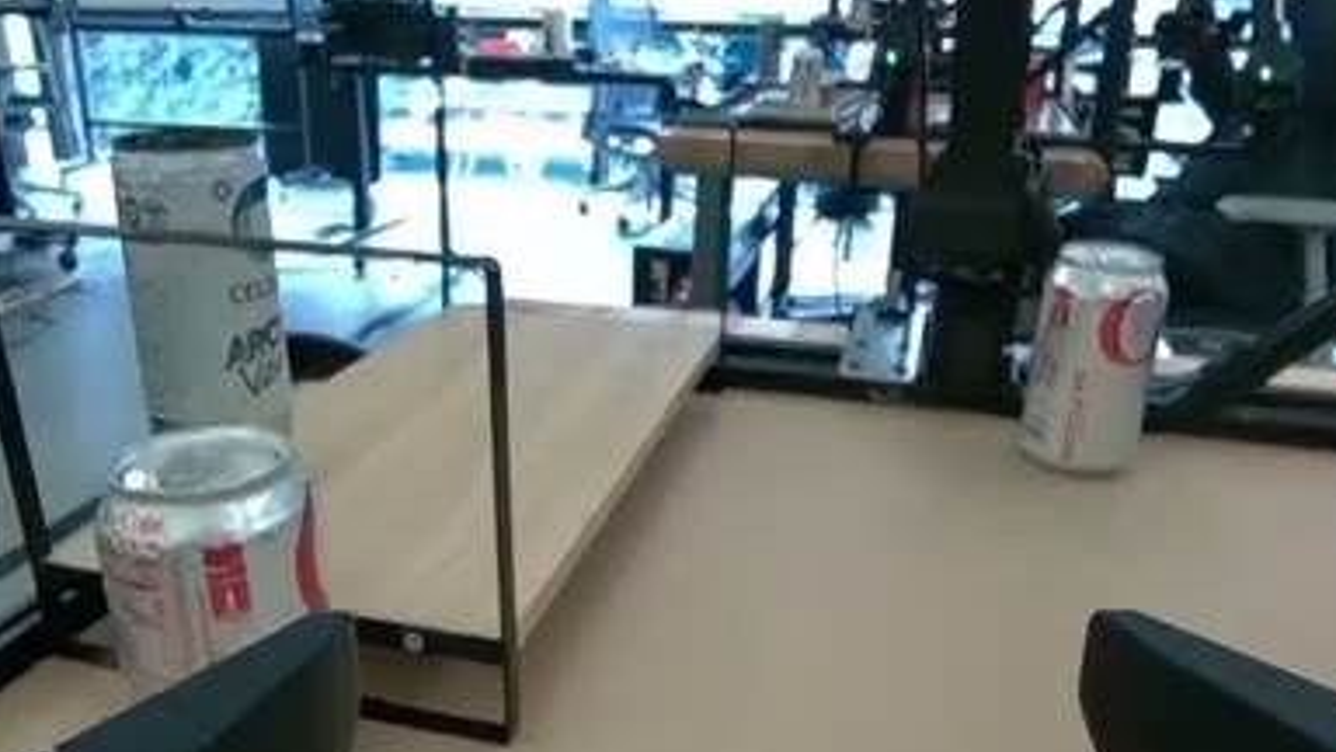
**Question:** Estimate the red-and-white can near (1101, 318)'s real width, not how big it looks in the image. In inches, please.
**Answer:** 2.6 inches.

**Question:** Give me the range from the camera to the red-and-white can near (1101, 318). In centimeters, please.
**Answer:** 63.4 centimeters.

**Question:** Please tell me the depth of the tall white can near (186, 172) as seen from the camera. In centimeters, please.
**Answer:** 42.6 centimeters.

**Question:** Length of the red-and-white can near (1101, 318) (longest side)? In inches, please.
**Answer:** 5.2 inches.

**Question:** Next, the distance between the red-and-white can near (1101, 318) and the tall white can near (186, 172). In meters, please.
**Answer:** 0.485 meters.

